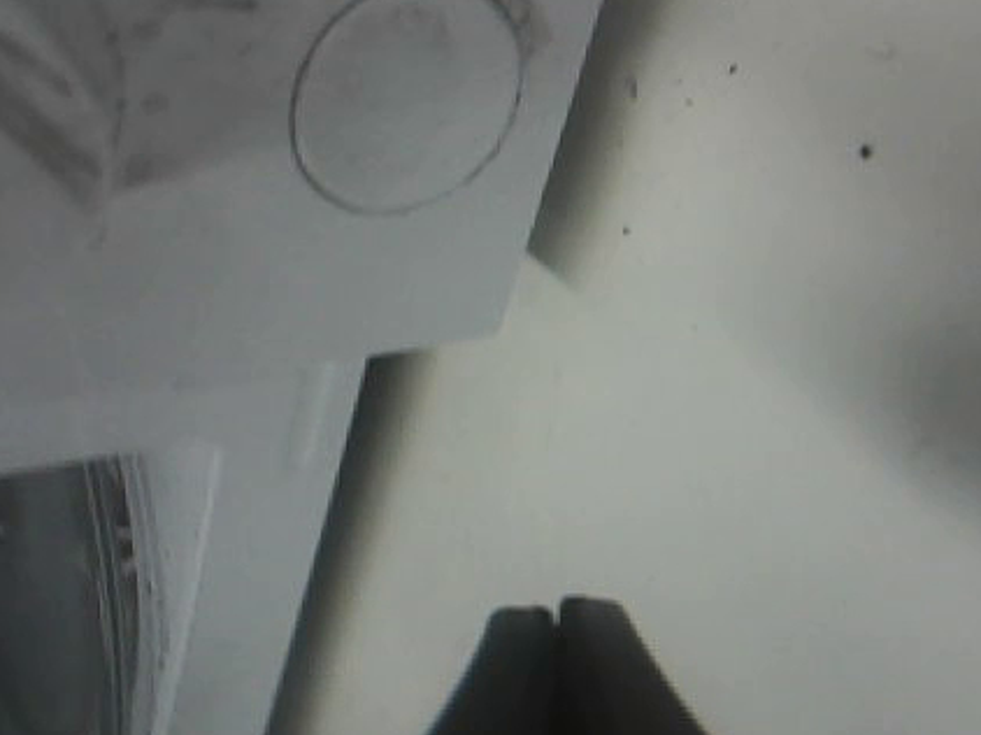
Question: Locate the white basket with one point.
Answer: This image doesn't seem to have a white basket in it.

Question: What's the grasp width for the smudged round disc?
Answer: About 3.4 centimetres.

